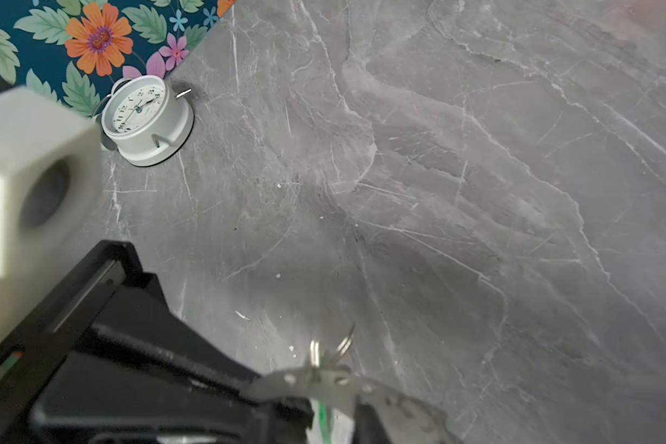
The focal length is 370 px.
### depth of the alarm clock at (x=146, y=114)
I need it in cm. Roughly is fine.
About 49 cm.

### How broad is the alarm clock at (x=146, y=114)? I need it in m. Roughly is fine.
About 0.12 m across.

